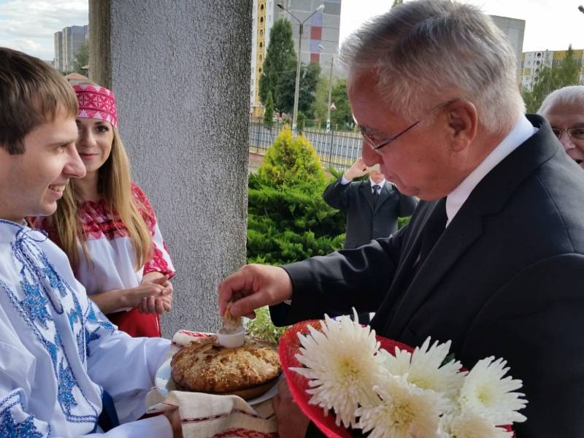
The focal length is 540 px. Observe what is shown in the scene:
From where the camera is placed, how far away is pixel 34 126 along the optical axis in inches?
63.0

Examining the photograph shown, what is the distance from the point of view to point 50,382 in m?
1.53

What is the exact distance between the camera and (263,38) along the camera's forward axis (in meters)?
63.8

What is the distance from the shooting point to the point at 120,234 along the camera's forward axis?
2936 mm

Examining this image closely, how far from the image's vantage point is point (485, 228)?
146 centimetres

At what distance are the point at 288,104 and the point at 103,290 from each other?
47192mm

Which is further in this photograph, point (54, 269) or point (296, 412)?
point (54, 269)

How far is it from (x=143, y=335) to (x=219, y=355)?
1480 millimetres

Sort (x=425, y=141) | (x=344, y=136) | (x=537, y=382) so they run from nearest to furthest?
(x=537, y=382)
(x=425, y=141)
(x=344, y=136)

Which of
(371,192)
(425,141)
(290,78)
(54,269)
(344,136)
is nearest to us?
(425,141)

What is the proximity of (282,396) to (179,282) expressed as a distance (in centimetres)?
263

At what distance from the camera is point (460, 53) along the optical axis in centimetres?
141

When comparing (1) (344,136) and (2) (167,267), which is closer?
(2) (167,267)

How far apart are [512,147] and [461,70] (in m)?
0.29

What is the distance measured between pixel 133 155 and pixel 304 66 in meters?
48.5

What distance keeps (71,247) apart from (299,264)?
1.34m

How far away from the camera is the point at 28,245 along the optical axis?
178 cm

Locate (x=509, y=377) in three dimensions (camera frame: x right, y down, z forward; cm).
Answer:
(42, 30, 103)

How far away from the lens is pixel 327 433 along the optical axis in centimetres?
110

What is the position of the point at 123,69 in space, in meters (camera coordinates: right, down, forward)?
(-1.09, -0.96, 3.46)

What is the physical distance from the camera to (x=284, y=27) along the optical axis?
4859 cm

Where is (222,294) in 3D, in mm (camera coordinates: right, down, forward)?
(-249, 269, 1912)

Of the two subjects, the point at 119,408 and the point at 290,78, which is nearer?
the point at 119,408
